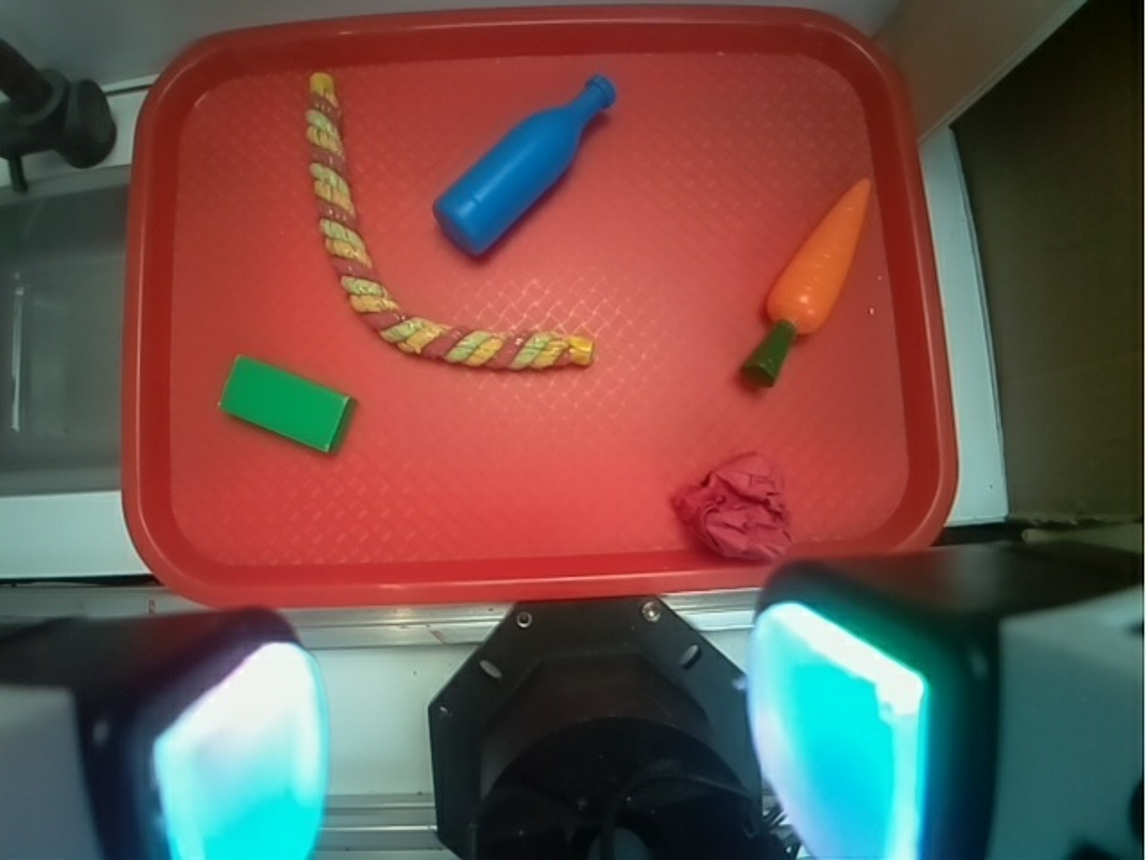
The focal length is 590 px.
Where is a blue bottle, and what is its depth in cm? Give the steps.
Location: (521, 165)
Edges: (505, 134), (554, 184)
Apparent size = √((554 - 505)² + (184 - 134)²) = 70 px
Real size ≈ 3.3 cm
Distance = focal length · real size / apparent size = 590 · 3.3 / 70 = 27.8 cm
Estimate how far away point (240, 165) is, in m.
0.301
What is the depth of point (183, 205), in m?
0.299
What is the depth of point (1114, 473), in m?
0.242
